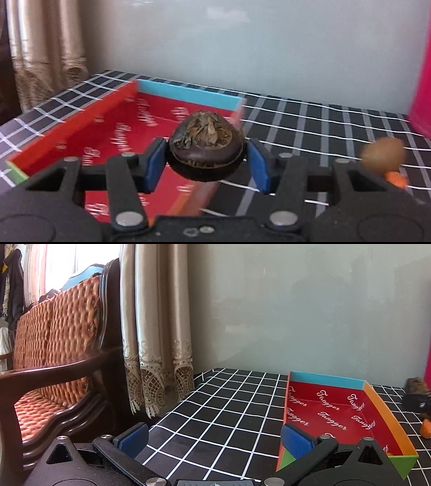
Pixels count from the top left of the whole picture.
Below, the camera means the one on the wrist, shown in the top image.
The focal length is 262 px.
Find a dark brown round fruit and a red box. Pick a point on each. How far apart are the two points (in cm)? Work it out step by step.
Dark brown round fruit: at (205, 148), depth ≈ 12.2 cm
Red box: at (115, 124), depth ≈ 35.0 cm
Difference across the image ≈ 13.2 cm
Depth difference = 35.0 - 12.2 = 22.8 cm
Total distance = sqrt(difference across the image^2 + depth difference^2) = sqrt(13.2^2 + 22.8^2) = 26.3 cm
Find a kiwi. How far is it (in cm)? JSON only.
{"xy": [382, 154], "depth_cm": 24.5}
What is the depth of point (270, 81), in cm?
51.8
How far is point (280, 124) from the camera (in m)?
0.393
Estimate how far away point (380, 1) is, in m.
0.385
